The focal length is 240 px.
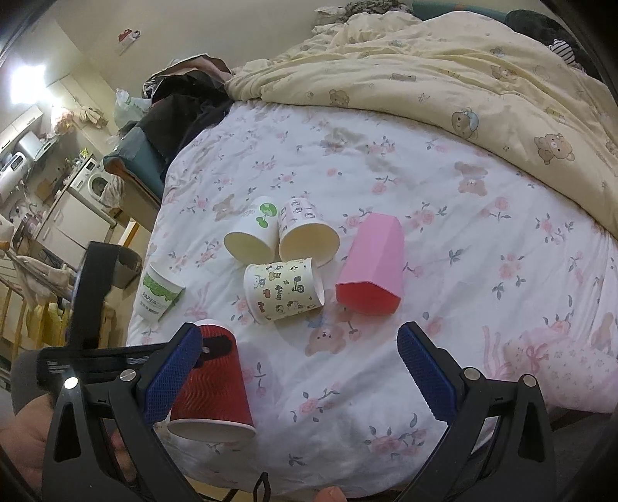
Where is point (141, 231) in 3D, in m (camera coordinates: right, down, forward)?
(-1.334, -0.211, 1.693)

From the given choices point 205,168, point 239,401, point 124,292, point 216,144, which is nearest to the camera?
point 239,401

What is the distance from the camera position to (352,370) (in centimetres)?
19.9

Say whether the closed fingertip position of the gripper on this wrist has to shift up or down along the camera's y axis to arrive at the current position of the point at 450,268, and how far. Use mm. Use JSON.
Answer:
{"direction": "up", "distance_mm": 24}

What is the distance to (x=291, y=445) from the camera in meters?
0.177

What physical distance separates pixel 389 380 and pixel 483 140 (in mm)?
351

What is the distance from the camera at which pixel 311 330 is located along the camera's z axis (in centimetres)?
24.9

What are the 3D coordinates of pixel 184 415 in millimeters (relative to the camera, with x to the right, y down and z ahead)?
(-93, 129, 145)

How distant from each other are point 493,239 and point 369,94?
1.168 feet

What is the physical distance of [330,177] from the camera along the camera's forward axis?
1.226ft

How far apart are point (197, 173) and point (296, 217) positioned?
430mm

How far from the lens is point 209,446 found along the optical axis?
195 millimetres

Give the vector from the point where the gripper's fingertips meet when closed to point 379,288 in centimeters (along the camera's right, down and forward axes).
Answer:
(6.7, -1.0, 6.4)

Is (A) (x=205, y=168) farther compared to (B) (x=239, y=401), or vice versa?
(A) (x=205, y=168)

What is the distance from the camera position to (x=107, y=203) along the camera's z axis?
75.1 centimetres

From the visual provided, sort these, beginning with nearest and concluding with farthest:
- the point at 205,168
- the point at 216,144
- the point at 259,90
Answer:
1. the point at 205,168
2. the point at 216,144
3. the point at 259,90

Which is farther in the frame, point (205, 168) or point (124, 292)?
point (124, 292)

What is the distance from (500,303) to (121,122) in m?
1.535

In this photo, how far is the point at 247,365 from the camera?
0.255 m

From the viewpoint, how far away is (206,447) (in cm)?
19.5

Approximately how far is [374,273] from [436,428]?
153mm

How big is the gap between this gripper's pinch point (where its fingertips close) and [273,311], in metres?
0.113

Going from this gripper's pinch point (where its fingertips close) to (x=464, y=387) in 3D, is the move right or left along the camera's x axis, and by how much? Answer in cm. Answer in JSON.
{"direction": "right", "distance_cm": 5.6}

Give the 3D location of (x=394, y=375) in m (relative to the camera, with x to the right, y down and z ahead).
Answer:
(0.087, 0.109, 0.186)

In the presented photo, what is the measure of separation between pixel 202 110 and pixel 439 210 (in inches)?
44.06

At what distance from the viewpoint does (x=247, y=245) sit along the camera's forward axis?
297 mm

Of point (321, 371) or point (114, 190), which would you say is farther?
point (114, 190)
